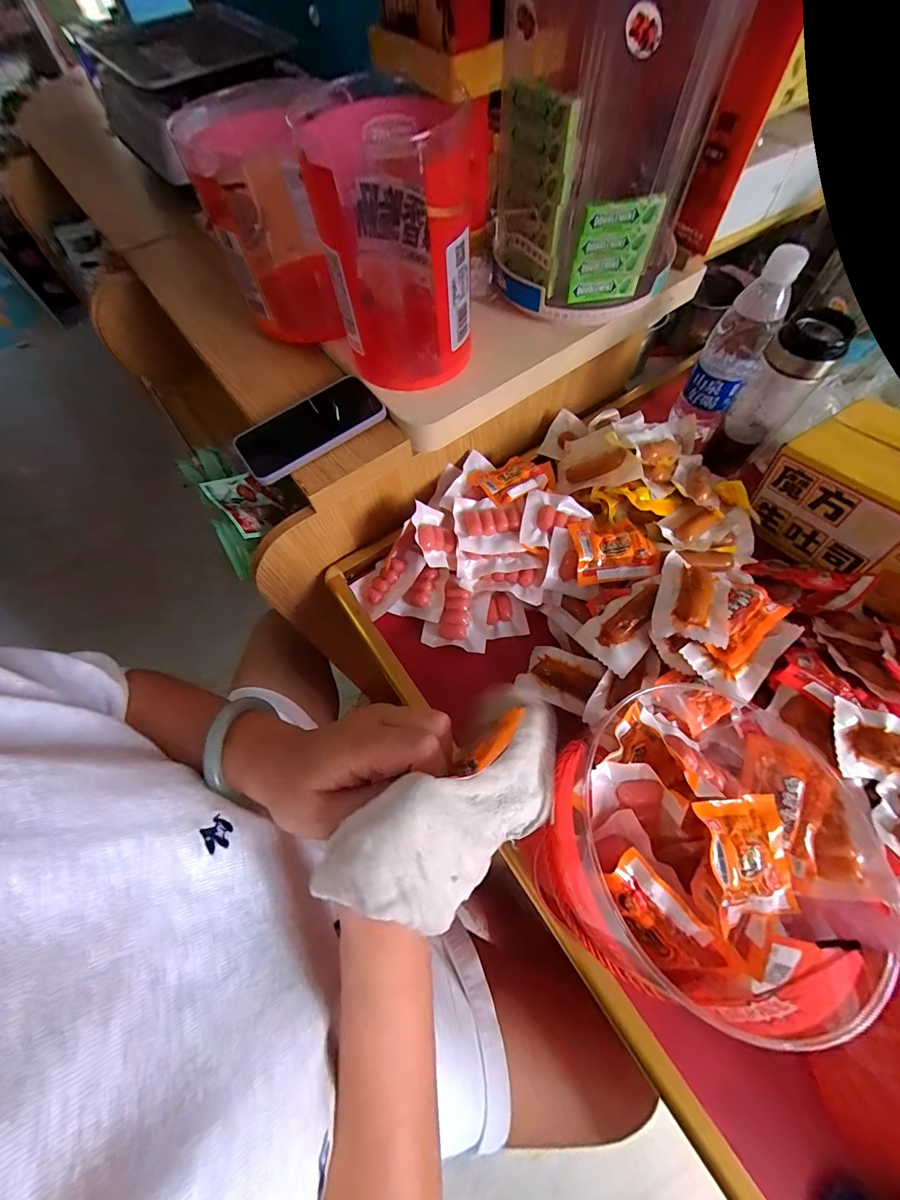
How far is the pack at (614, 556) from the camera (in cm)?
42.8
